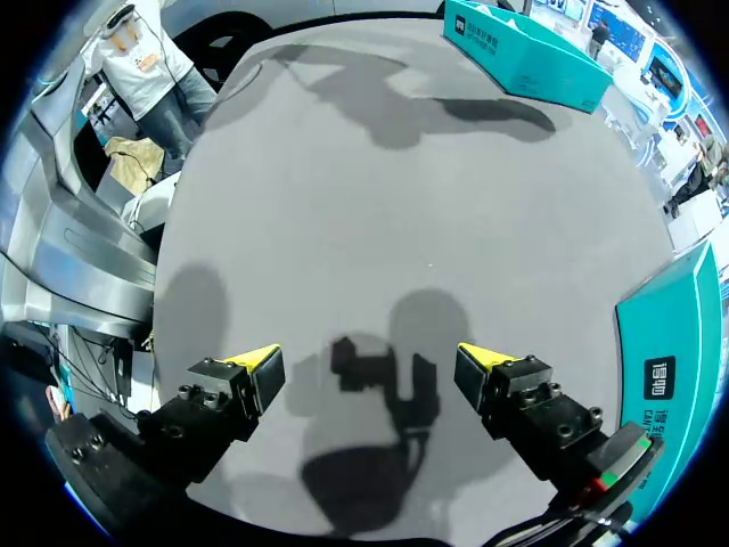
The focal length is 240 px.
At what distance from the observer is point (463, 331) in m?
0.20

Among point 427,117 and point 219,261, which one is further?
point 427,117

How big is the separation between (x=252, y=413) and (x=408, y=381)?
15.4cm

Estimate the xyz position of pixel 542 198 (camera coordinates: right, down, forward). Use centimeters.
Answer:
(22.1, -8.1, 24.3)

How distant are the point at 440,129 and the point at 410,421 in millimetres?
349

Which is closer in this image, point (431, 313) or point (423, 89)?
point (431, 313)

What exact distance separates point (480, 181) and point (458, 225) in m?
0.07

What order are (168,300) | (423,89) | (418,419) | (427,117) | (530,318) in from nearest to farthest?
(418,419)
(530,318)
(168,300)
(427,117)
(423,89)

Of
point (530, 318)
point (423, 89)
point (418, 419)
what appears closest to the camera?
point (418, 419)

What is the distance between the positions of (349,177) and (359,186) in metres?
0.02

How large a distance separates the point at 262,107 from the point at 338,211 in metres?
0.29

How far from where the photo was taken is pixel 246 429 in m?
0.06

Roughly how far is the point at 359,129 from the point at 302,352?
0.934 ft

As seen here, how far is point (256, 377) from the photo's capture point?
0.250 feet

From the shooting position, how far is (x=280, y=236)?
249 millimetres

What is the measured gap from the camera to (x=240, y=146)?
0.31 meters

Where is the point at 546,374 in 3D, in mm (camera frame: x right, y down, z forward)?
(59, 38, 59)

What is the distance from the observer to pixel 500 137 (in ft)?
0.92

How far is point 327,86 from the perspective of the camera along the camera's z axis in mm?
347

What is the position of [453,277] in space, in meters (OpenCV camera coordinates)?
(0.080, 0.014, 0.221)

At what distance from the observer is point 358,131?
0.29 m

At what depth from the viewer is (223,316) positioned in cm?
22.3

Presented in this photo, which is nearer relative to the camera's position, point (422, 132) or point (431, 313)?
point (431, 313)
